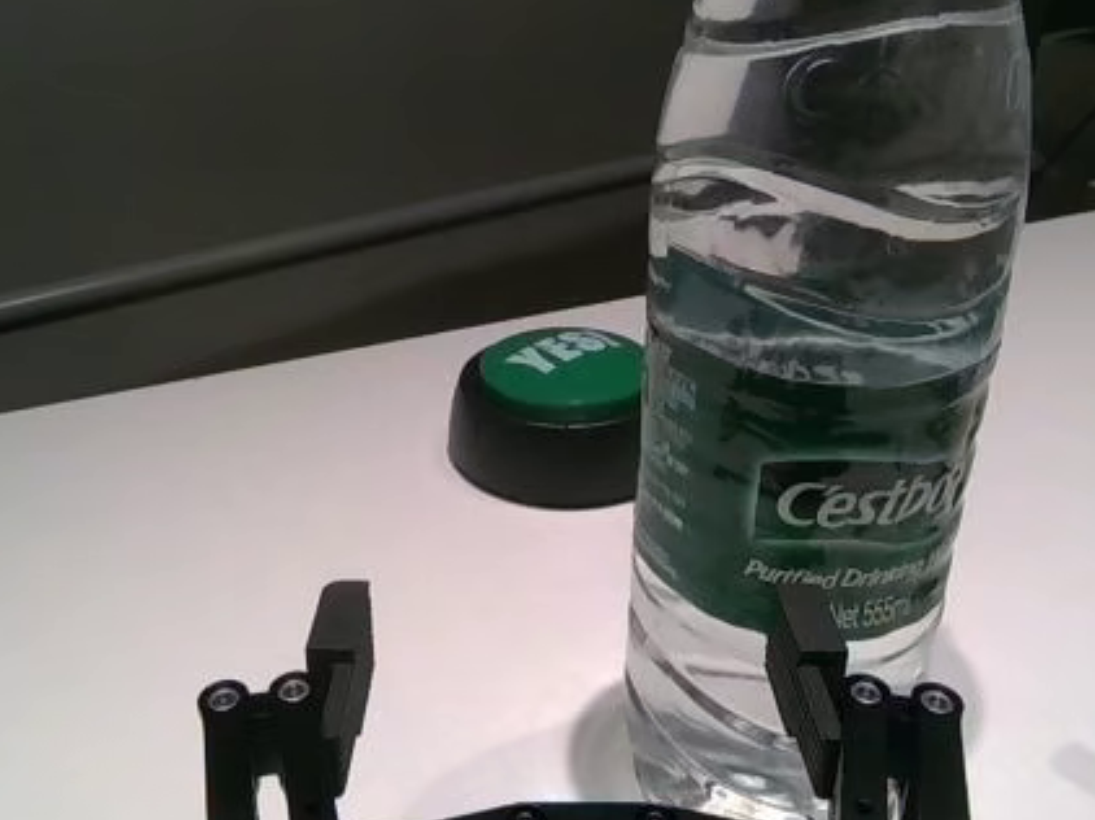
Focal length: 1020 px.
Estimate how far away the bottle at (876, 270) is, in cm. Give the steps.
Physical size ≈ 6.0 cm
Edge pixels: (649, 244), (1005, 285)
Size in pixels = √((1005 − 649)² + (285 − 244)²) = 358 px
Distance = focal length × physical size ÷ size in pixels = 1020 × 6.0 ÷ 358 = 17.1 cm
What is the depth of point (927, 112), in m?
0.153
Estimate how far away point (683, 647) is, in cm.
20.4
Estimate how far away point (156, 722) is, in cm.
26.4
